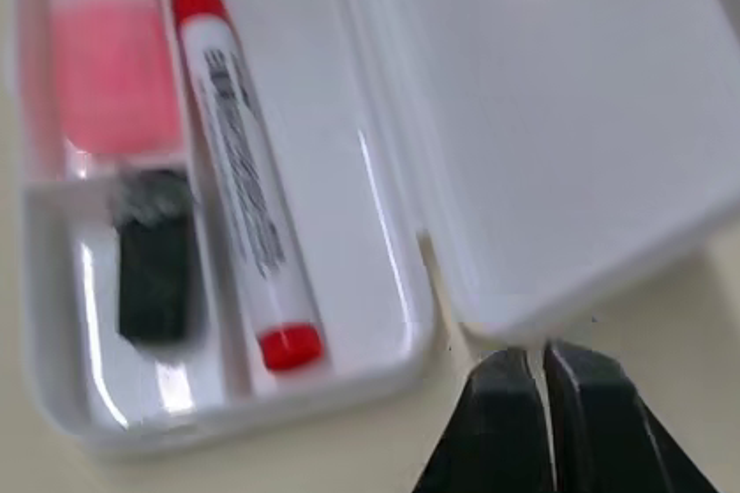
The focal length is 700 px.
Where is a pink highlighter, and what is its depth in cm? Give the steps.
Location: (113, 69)
Opposite edges: (52, 24), (161, 7)
Apparent span = √((161 - 52)² + (24 - 7)²) = 110 px
Real span ≈ 2.7 cm
Distance from the camera = focal length · real span / apparent span = 700 · 2.7 / 110 = 17.2 cm
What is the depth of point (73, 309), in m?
0.16
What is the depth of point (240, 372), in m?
0.16
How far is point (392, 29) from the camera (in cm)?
18.6
